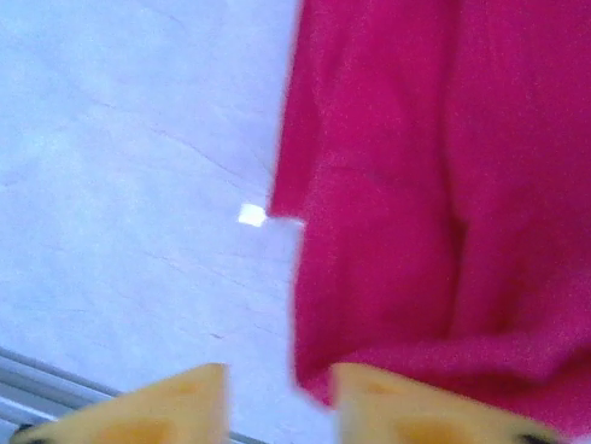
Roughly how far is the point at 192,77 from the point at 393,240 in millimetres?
91

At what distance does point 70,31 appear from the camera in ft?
0.556

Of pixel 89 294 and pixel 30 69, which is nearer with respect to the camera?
pixel 30 69

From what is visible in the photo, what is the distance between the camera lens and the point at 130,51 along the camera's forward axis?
168mm

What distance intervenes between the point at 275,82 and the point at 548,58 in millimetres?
83

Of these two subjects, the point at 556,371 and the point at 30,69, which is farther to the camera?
the point at 30,69

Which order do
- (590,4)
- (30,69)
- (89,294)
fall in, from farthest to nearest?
(89,294) → (30,69) → (590,4)

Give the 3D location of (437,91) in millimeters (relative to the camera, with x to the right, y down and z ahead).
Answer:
(44, -41, 147)

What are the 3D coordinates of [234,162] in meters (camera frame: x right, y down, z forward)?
(-0.023, -0.023, 0.177)

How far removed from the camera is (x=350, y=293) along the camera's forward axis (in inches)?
5.89

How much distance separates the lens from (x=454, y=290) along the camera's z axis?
0.499 feet

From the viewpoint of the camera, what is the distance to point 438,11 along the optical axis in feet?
0.454

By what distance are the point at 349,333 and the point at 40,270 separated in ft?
0.508

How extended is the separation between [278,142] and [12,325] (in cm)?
17.7

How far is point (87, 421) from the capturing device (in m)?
0.067

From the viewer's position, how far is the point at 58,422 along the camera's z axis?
2.65 inches

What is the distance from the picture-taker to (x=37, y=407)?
0.261 metres
